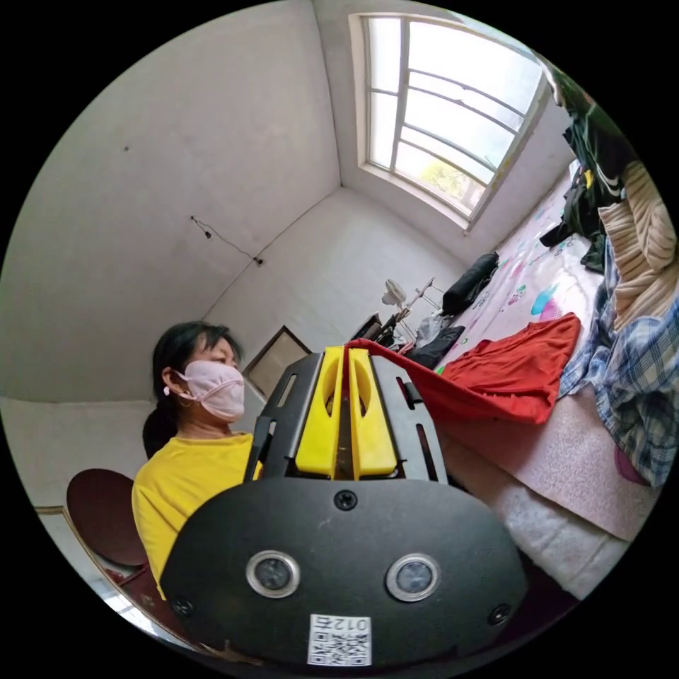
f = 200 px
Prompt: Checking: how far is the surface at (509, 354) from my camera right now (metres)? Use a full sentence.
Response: The surface at (509, 354) is at a depth of 0.42 meters.

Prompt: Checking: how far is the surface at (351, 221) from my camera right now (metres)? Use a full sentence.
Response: The surface at (351, 221) is at a depth of 2.73 meters.

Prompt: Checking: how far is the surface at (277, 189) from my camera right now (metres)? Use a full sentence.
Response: The surface at (277, 189) is at a depth of 2.12 meters.

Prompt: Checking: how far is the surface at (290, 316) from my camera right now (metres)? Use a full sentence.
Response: The surface at (290, 316) is at a depth of 2.65 meters.

